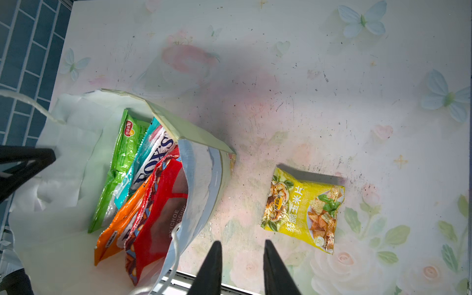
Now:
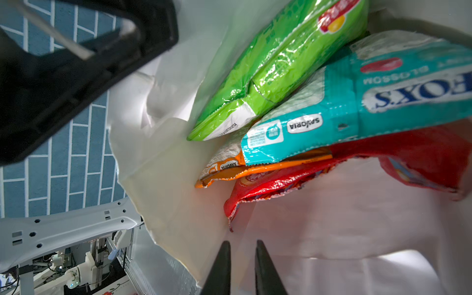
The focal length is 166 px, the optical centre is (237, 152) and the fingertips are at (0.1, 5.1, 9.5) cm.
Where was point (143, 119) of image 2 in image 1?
[36, 203]
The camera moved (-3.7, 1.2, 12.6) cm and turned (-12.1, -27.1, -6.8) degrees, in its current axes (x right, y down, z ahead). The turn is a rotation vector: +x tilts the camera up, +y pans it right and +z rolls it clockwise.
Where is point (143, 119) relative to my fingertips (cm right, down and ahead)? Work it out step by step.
Match in image 1: (36, 203)
Lens distortion: small, but non-square pixels can throw off triangulation
Estimated depth ≈ 10.5 cm
Right of the camera = (x - centre x) × depth / focal length = (143 - 237) × 10.5 / 166 = -5.9 cm
Down from the camera = (y - centre y) × depth / focal length = (119 - 152) × 10.5 / 166 = -2.1 cm
Offset = (right, down, depth) - fingertips = (-5.9, -2.1, 10.5) - (0.1, 5.1, 9.5) = (-6.0, -7.2, 1.0) cm
Is that point where the fingertips would close? no
